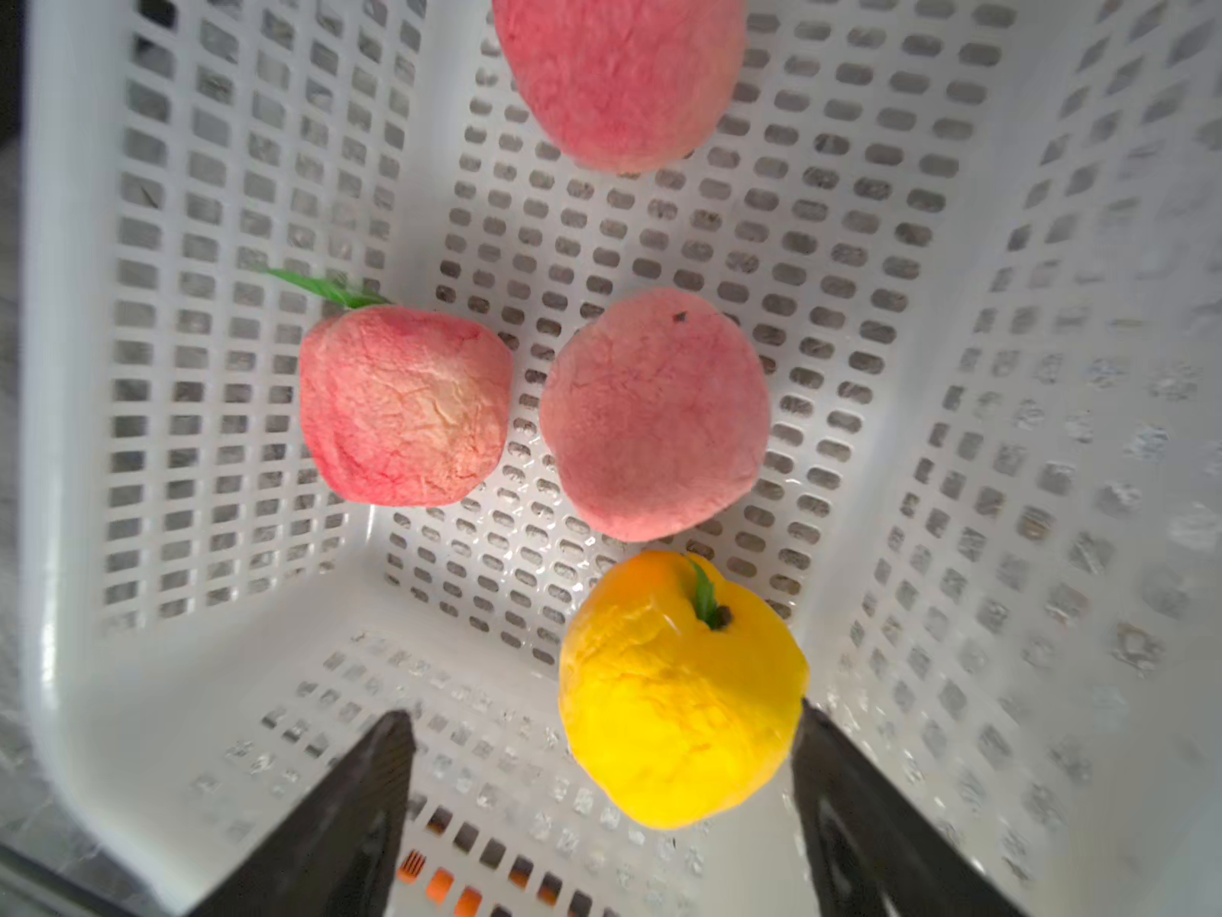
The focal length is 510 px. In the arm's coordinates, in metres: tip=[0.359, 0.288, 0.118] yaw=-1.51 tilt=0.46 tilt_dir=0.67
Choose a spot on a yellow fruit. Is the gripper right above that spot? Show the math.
Yellow fruit: pixel (681, 691)
Where the gripper would land: (655, 634)
Offset right in the picture ≈ 0.007 m
Offset up in the picture ≈ -0.012 m
Picture right, in the arm's axes = (cos(yaw), sin(yaw)) = (cos(-1.51), sin(-1.51)) = (0.061, -0.998)
Picture up, in the arm's axes = (-sin(yaw), cos(yaw)) = (0.998, 0.061)
Move = offset right * picture right + offset up * picture up = 0.007 * (0.061, -0.998) + (-0.012) * (0.998, 0.061) = (-0.012, -0.008) m
Target = tip + move = (0.359, 0.288) + (-0.012, -0.008) = (0.347, 0.280) m
Length of the move = sqrt((-0.012)^2 + (-0.008)^2) = 0.014 m
Lined up (within 0.02 m)? 0.014 < 0.02, so yes
